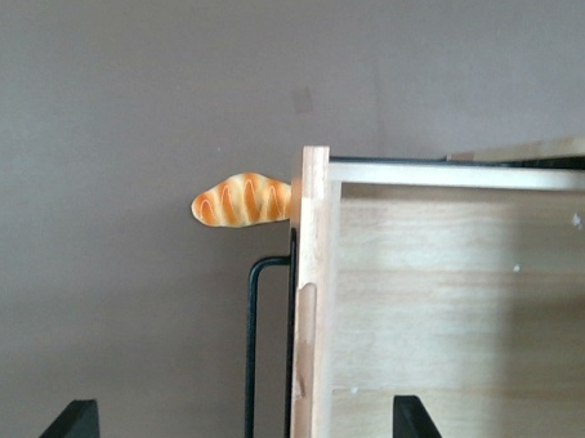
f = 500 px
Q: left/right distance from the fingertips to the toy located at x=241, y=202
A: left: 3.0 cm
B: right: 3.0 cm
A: A
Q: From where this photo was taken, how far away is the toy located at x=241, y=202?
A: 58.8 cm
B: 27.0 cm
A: A
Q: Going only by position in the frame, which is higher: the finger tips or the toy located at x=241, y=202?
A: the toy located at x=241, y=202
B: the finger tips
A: A
